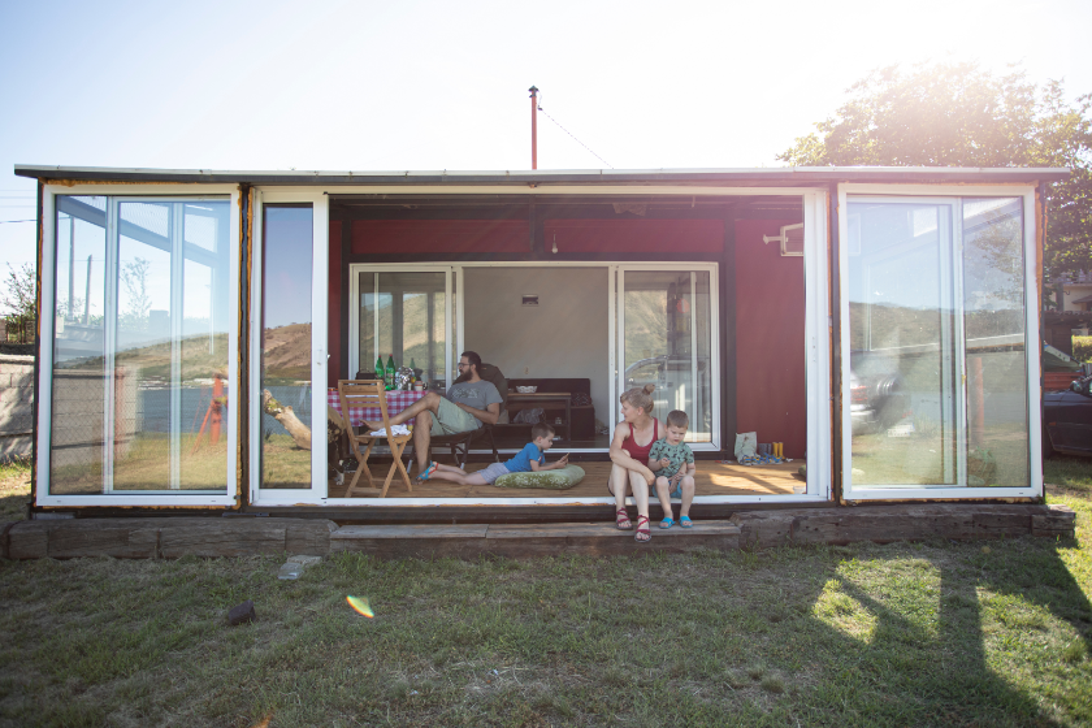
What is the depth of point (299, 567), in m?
3.311
